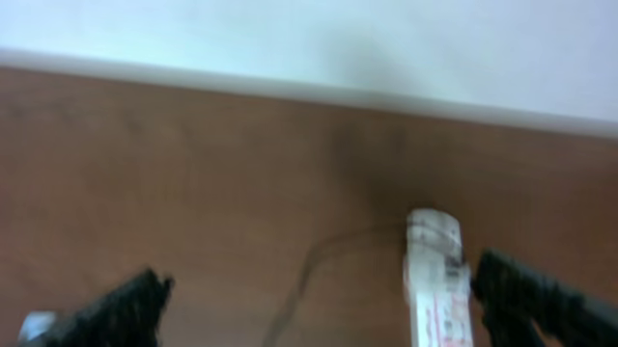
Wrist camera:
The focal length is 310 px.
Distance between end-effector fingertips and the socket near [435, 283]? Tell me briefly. The gap from the gripper tips to the socket near [435, 283] is around 30.3 cm.
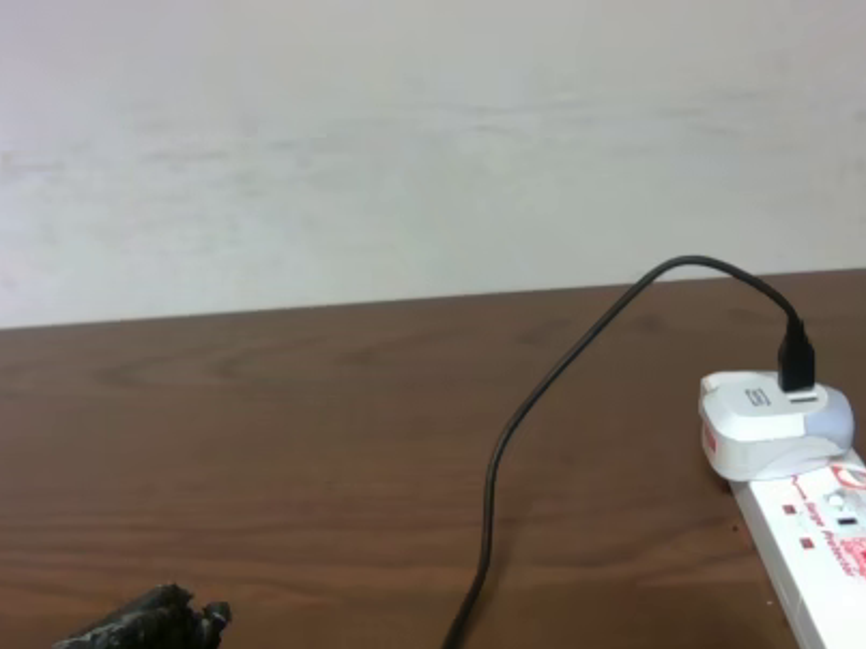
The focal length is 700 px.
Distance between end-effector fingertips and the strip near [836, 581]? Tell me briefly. The gap from the gripper tips to the strip near [836, 581] is around 23.5 cm.
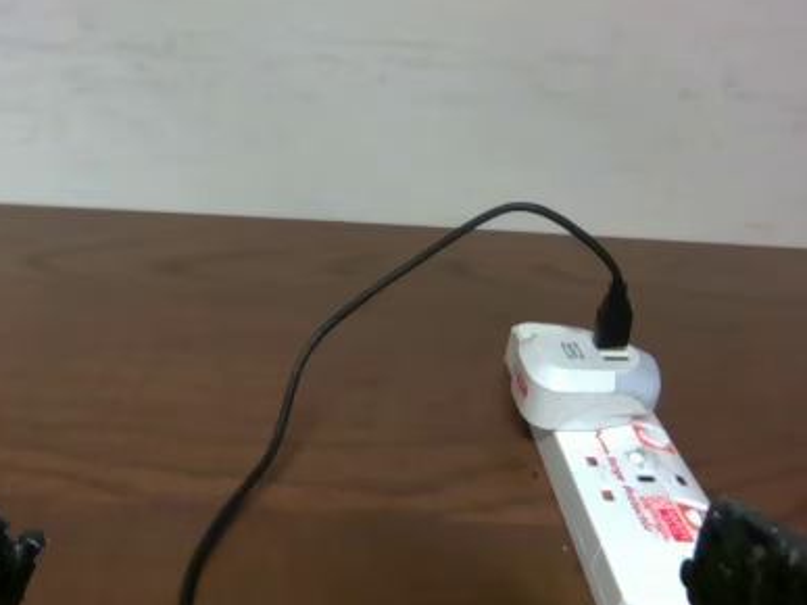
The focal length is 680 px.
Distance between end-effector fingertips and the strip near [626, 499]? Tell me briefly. The gap from the gripper tips to the strip near [626, 499] is around 25.2 cm.
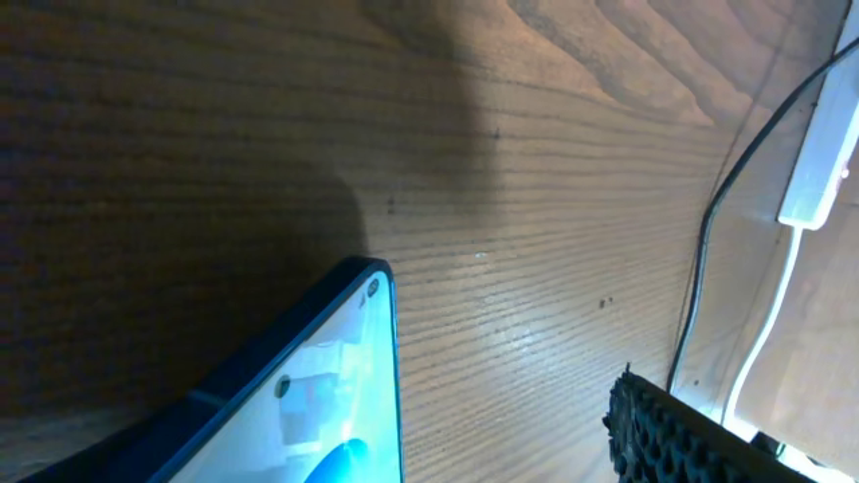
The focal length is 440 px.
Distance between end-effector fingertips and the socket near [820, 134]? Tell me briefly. The gap from the gripper tips to the socket near [820, 134] is around 41.0 cm.
